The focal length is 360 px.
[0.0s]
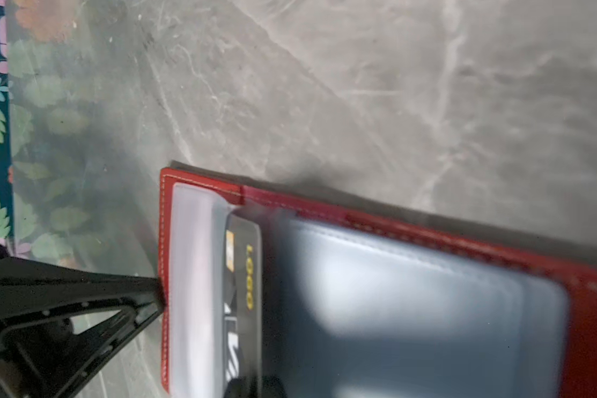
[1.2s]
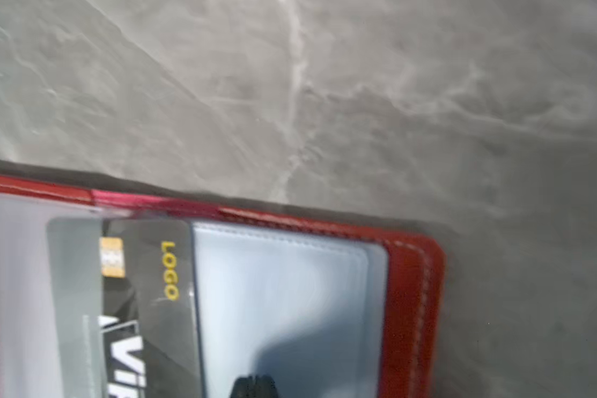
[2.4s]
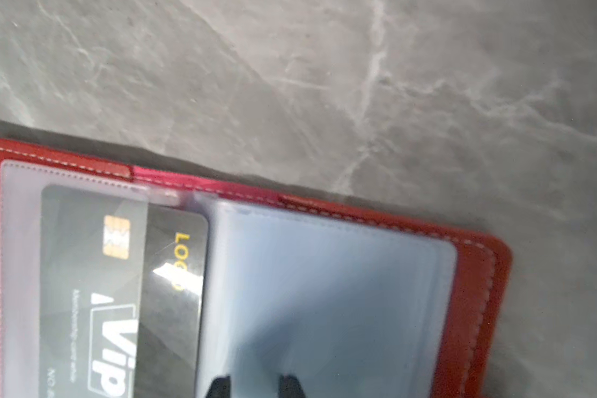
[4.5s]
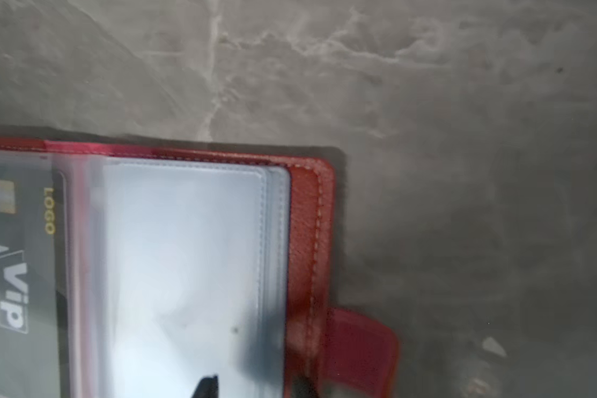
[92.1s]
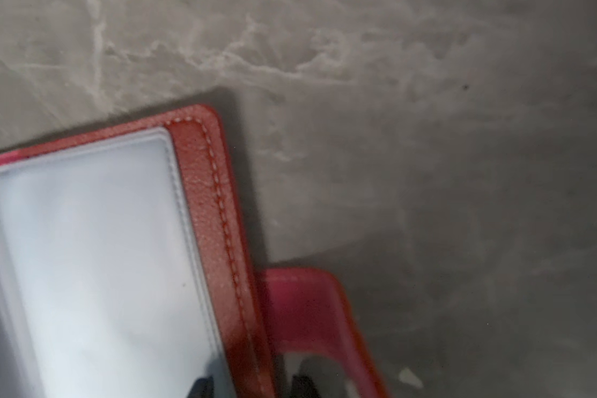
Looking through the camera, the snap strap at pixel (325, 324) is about 9.1 cm away.
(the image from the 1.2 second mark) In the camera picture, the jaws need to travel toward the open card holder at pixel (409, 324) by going up.
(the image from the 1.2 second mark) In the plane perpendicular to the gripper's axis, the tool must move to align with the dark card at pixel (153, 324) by 2.7 cm left and 0.5 cm up.
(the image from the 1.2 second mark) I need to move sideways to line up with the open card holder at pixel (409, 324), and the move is 3.9 cm right.
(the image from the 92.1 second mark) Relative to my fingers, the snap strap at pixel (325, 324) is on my right.
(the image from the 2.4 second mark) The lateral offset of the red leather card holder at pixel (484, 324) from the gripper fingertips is 5.9 cm right.
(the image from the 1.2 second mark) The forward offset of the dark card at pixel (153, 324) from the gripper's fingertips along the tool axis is 1.8 cm.
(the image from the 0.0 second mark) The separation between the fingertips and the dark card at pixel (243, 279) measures 3.0 cm.
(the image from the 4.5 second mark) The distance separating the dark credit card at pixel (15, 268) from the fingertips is 9.8 cm.
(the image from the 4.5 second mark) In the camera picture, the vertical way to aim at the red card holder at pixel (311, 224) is up.
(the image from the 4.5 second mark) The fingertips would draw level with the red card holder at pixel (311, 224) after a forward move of 2.6 cm.
